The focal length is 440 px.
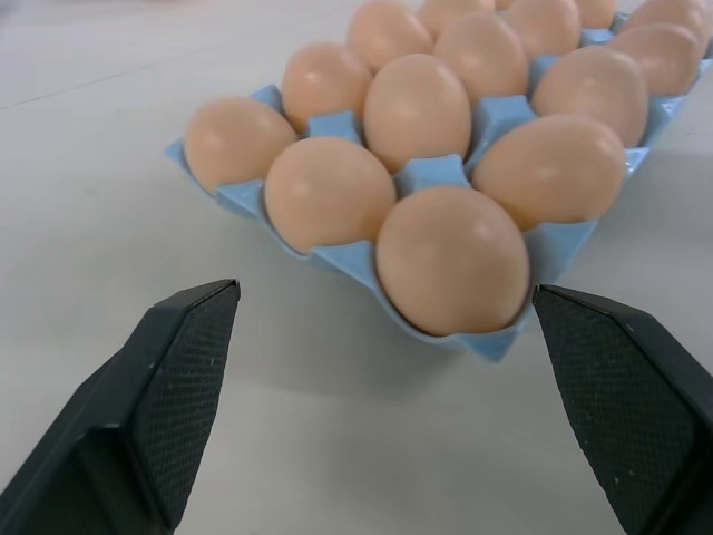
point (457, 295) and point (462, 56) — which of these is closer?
point (457, 295)

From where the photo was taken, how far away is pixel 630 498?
0.068m

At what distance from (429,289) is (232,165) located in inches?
3.55

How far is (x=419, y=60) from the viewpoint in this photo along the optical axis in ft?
0.504

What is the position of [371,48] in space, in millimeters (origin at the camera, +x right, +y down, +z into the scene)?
(7, -100, 198)

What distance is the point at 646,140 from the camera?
16.2cm

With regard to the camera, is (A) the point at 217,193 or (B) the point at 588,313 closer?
(B) the point at 588,313

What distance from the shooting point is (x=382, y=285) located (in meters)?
0.119

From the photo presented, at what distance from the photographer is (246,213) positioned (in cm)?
14.4

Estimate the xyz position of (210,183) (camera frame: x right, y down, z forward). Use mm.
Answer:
(-53, -31, 160)

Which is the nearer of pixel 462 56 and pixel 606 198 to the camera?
pixel 606 198

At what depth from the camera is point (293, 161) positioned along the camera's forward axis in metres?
0.131

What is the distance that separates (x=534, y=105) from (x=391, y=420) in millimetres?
128

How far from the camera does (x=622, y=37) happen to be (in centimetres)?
17.9

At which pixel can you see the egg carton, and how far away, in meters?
[505, 114], 0.159 meters

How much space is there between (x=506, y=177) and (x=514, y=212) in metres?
0.011

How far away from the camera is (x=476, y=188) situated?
5.62 inches

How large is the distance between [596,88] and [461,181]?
6.4 centimetres
